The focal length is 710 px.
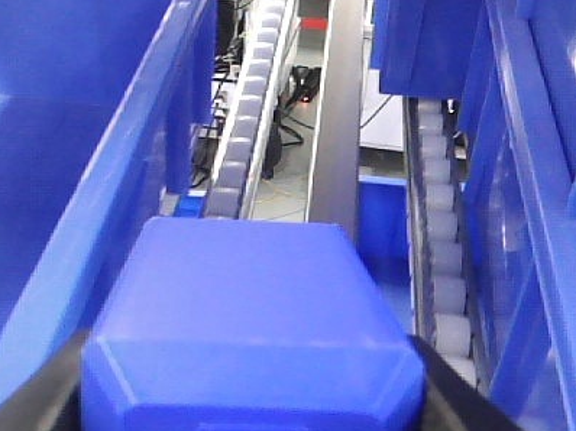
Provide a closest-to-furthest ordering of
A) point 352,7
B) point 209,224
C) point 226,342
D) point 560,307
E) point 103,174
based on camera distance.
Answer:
point 226,342
point 209,224
point 560,307
point 103,174
point 352,7

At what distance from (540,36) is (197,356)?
15.72 inches

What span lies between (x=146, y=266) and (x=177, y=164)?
402mm

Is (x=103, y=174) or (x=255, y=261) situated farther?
(x=103, y=174)

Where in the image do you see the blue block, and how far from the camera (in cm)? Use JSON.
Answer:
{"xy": [243, 303], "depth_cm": 10.9}

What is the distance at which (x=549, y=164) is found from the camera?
350 millimetres

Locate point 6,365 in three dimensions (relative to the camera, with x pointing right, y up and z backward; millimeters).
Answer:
(-92, -49, -232)

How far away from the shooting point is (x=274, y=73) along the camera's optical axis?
29.56 inches

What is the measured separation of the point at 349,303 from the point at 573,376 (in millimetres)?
177

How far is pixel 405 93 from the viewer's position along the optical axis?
0.68m

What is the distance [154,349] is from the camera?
3.61 inches

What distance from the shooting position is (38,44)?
0.62 m

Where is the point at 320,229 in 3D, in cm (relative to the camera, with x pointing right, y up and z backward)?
(0.7, -0.3, -15.4)

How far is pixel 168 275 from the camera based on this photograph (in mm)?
119

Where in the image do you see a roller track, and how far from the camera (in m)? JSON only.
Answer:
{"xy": [258, 100], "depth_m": 0.692}

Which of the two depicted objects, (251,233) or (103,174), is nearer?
(251,233)

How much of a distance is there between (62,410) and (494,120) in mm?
462

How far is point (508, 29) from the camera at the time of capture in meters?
0.46

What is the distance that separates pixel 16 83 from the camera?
0.64m
